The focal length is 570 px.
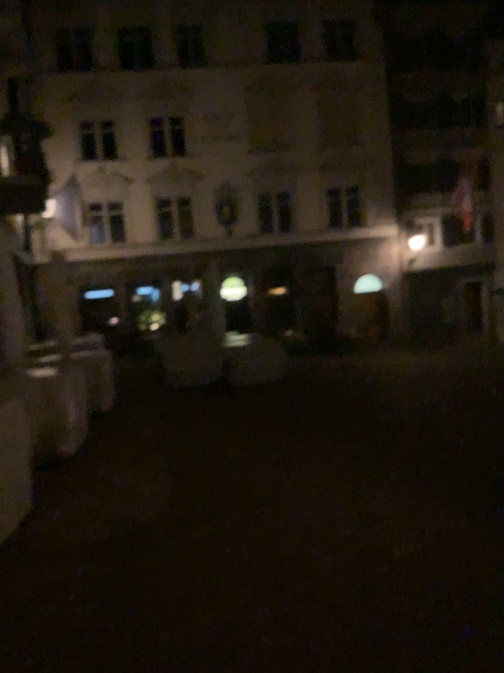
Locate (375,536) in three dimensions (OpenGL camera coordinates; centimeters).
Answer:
(84, -140, -385)

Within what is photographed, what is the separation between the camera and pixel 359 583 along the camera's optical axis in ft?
10.4

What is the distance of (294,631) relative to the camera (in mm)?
2711

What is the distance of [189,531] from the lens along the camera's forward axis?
12.8 feet

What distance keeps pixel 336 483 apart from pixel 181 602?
2.22 m

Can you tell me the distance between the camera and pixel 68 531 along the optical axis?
3.94 m

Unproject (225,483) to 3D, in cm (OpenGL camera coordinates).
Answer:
(-21, -132, -487)

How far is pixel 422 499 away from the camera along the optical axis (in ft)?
15.0

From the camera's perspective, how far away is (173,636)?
2672 mm

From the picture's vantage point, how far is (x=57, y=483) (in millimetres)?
4949

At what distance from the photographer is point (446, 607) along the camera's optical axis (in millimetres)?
2938

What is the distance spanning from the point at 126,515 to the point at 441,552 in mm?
2204

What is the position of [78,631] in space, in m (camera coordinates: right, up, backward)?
(-0.83, -1.45, -2.73)

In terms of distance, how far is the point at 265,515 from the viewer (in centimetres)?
418
